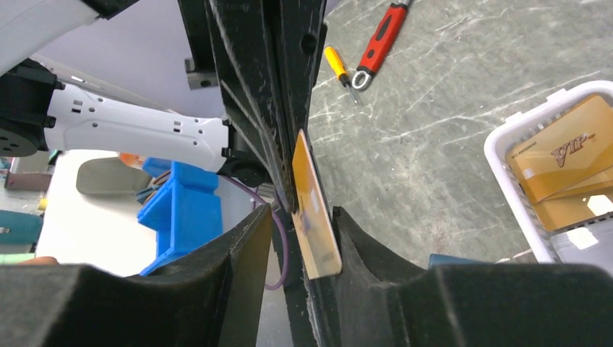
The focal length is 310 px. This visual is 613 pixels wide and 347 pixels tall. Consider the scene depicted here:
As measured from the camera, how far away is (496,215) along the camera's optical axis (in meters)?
0.32

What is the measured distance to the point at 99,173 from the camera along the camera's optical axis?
221.2cm

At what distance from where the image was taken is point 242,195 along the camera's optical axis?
25.82 inches

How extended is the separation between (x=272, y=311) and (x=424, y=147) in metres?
0.35

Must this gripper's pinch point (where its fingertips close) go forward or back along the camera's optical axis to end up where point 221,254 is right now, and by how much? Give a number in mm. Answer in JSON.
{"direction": "back", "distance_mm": 64}

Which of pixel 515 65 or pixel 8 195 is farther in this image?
pixel 8 195

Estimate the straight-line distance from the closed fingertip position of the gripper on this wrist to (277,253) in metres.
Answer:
0.41

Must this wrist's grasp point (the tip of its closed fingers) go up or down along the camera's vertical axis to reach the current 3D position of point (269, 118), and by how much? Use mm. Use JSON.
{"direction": "up", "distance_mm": 43}

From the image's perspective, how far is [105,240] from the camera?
223.3 cm

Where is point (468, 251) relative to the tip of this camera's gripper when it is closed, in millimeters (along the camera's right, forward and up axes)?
(169, 176, -64)

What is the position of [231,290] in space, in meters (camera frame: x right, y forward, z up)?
(-0.020, 0.077, -0.029)

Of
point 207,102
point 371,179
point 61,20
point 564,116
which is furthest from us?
point 207,102

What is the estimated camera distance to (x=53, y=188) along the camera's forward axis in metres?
2.26

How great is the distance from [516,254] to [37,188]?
3212 mm

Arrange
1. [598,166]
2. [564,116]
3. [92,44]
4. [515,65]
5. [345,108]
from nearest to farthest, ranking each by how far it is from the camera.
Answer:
[598,166] < [564,116] < [515,65] < [345,108] < [92,44]

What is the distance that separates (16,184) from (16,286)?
3256mm

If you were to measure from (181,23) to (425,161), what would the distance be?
51.3 cm

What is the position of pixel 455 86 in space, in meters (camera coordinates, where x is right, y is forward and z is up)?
(0.174, 0.378, 0.104)

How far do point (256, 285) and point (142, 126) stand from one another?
0.34 metres

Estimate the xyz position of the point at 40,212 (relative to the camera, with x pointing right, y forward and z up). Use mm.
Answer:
(-2027, 2316, -305)

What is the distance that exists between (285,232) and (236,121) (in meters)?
0.36

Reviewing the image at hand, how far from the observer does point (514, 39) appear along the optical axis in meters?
0.34

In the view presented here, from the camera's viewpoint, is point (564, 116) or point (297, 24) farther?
point (564, 116)

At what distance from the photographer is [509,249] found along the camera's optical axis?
0.983 feet

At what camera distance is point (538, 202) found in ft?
0.92

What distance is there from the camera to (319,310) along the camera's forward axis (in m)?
0.44

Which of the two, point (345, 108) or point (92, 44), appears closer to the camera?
point (345, 108)
